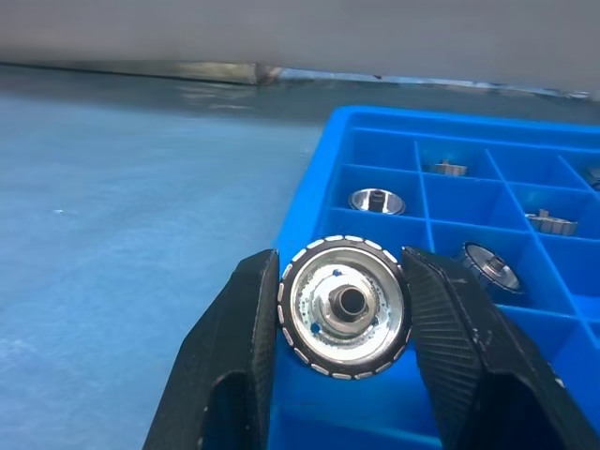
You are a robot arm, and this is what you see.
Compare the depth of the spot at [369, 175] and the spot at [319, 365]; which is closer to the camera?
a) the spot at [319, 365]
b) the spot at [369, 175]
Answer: a)
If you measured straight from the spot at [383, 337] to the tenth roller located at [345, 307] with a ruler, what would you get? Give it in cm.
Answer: 1.2 cm.
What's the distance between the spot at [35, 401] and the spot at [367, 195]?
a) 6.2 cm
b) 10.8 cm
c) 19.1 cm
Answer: c)
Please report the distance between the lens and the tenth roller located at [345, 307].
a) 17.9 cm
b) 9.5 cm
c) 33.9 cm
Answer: b)
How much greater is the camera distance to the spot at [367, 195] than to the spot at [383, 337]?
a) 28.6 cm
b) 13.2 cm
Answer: b)
